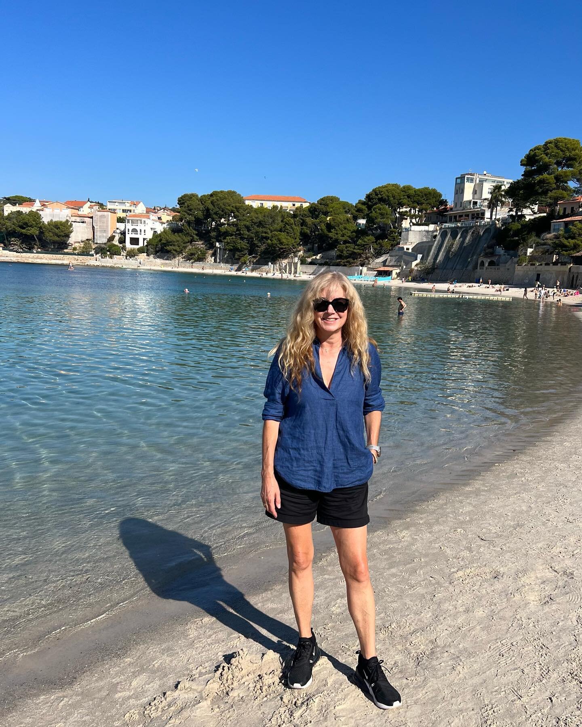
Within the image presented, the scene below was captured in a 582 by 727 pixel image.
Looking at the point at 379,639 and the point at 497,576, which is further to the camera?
the point at 497,576

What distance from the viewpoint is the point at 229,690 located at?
2.83 m

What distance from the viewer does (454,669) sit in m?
2.98

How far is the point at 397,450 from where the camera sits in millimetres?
7785

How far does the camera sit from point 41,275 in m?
70.9

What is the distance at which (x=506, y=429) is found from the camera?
8.95 metres

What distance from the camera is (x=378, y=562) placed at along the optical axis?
4352 millimetres

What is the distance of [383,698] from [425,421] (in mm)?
7056

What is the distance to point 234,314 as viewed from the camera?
103 feet

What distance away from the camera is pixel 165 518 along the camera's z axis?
5.41 m

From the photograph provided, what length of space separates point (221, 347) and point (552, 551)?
47.4ft

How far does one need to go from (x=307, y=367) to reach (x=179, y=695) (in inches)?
71.2

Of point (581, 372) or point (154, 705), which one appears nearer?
point (154, 705)

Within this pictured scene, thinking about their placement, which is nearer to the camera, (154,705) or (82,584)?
(154,705)

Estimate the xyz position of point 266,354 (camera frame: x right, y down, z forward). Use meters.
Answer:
(-0.75, -0.26, 16.72)

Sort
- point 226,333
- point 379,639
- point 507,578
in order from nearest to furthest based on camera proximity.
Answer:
point 379,639 → point 507,578 → point 226,333

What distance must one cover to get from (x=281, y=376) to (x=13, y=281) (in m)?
57.4

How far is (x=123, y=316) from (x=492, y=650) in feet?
87.0

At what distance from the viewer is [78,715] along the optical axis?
2.74 metres

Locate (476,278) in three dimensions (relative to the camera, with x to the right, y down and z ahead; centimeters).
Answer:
(2657, -1220, 7912)

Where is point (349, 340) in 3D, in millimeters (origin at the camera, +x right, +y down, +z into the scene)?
(295, -116, 2791)

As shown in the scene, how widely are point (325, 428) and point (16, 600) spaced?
281 centimetres

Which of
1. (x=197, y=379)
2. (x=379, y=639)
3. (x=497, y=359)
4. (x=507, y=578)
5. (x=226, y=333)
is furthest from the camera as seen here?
(x=226, y=333)
